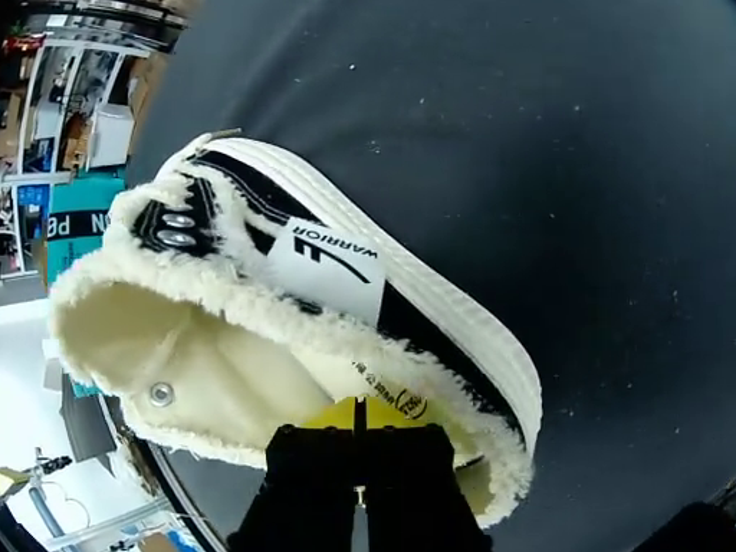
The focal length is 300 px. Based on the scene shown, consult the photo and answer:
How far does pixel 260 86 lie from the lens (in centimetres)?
16.9

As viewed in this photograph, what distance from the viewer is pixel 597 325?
0.289ft

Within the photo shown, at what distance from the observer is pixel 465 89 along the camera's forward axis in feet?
0.343

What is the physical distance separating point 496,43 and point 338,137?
0.090 meters

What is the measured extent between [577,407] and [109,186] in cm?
60.0

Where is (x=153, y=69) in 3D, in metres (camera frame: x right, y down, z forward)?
(-0.976, -0.965, 0.880)

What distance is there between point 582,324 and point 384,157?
0.108 metres

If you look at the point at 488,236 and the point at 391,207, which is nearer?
the point at 488,236

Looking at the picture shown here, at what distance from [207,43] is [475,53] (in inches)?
11.21

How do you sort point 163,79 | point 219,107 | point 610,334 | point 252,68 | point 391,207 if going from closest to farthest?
point 610,334
point 391,207
point 252,68
point 219,107
point 163,79

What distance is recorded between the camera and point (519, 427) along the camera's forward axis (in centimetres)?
7.0

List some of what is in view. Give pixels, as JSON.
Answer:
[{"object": "insole", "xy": [404, 401]}, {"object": "shoe", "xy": [306, 273]}]

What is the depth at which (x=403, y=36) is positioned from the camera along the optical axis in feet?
0.374

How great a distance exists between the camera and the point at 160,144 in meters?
0.273

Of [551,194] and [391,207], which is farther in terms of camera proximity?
[391,207]

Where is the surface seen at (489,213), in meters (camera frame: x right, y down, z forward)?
(0.046, -0.024, 0.107)

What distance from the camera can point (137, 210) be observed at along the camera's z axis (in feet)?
0.260

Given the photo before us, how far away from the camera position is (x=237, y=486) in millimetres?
253
